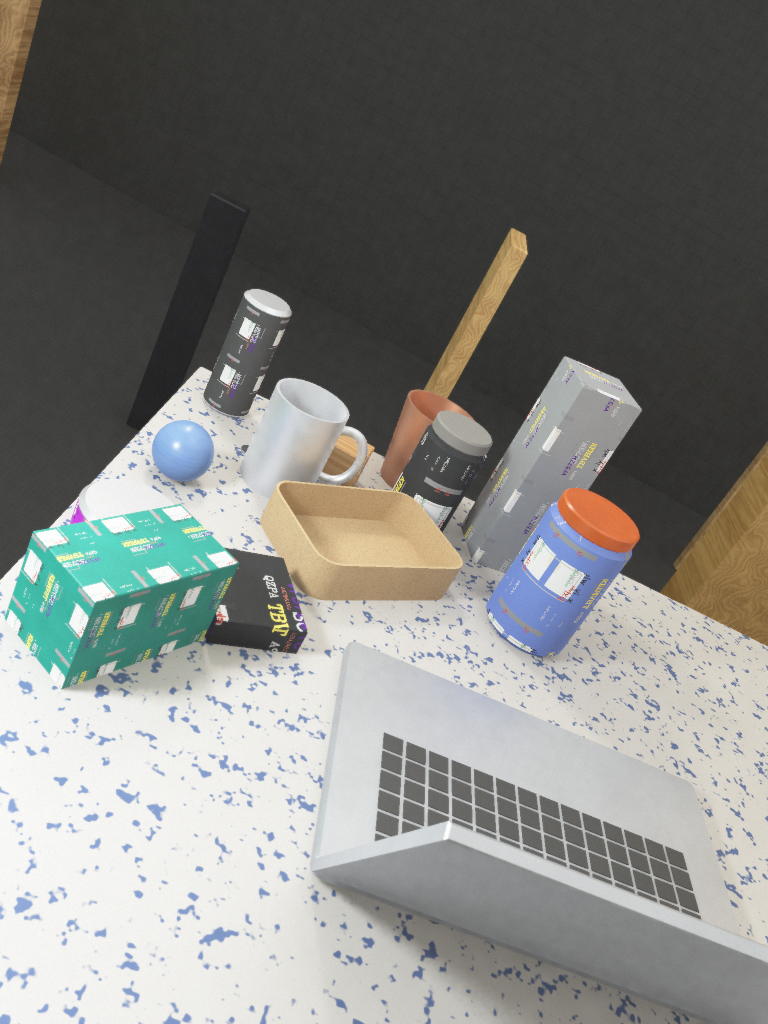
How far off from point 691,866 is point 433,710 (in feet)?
0.771

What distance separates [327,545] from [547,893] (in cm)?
49.9

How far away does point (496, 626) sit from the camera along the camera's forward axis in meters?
0.885

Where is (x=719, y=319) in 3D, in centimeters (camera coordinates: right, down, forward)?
(139.5, -80.1, 380.0)

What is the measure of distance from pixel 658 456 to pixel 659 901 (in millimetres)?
3614

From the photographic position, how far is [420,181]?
3848mm

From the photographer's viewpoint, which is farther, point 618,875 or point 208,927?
point 618,875

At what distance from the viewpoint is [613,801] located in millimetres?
739

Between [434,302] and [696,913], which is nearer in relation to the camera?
[696,913]

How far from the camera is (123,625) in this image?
0.597 m

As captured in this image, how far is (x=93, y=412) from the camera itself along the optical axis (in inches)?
99.89

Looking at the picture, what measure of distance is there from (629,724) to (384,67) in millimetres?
3480

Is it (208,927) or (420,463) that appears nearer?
(208,927)

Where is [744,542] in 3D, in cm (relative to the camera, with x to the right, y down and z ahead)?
(83.8, 7.1, 212.4)

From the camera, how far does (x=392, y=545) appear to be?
930 mm

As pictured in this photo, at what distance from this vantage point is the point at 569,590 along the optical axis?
0.840 meters

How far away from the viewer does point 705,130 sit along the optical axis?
3.534 meters
